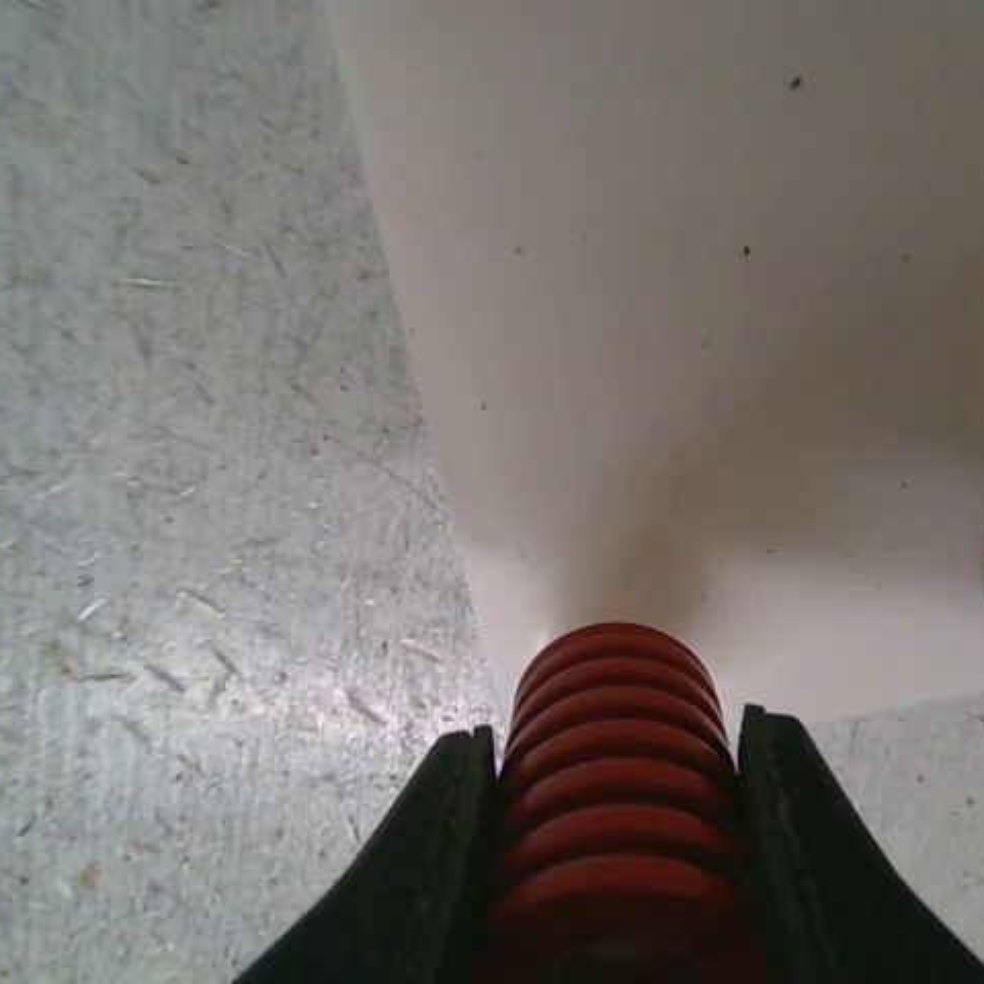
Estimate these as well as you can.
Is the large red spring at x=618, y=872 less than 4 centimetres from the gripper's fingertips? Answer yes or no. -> yes
